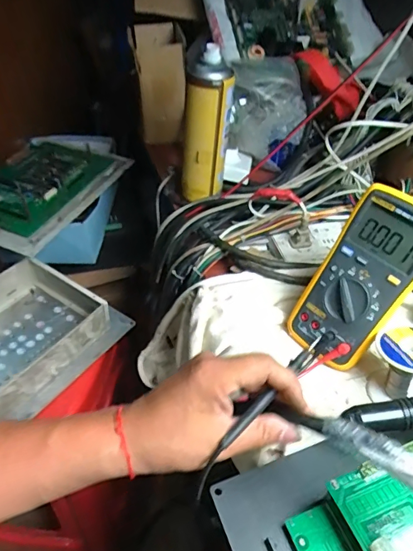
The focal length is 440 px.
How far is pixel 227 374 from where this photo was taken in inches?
12.18

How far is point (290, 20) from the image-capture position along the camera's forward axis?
0.748 metres

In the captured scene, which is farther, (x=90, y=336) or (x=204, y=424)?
(x=90, y=336)

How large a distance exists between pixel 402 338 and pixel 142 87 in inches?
23.64

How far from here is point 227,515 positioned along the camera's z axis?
35.9cm

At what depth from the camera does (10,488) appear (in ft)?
1.002

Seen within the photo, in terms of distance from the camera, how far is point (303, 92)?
0.733m

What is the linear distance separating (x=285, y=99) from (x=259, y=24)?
13.7 centimetres

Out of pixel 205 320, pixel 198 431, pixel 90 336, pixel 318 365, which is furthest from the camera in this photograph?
pixel 90 336

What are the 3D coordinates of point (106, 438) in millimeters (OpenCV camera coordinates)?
(-71, 116, 313)

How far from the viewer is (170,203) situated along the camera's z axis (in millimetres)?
682

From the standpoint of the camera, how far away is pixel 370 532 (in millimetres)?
316

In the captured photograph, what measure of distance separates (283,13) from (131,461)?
74.5 cm

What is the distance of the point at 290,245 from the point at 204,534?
0.624 meters

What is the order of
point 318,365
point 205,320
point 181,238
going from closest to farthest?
point 318,365
point 205,320
point 181,238

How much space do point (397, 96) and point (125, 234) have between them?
1.820 feet

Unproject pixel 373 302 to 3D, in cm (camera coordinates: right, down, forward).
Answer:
(15.9, 2.6, 42.0)

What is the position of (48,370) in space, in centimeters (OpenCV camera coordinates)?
(-23.0, 13.9, 64.4)

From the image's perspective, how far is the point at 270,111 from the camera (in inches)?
27.63

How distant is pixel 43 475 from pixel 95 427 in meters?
0.046

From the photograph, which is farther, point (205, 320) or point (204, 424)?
point (205, 320)

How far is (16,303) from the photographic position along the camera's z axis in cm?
75.6
